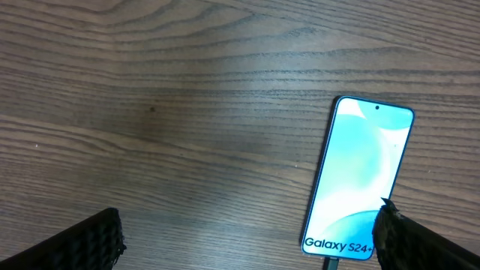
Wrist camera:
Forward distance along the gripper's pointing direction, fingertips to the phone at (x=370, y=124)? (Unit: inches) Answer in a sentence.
The approach-axis offset between the TCP and the phone at (x=370, y=124) is 5.1 inches.
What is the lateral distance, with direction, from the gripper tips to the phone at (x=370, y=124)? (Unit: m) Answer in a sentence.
In the left-right direction, the phone at (x=370, y=124) is displaced from the claw by 0.118 metres right.
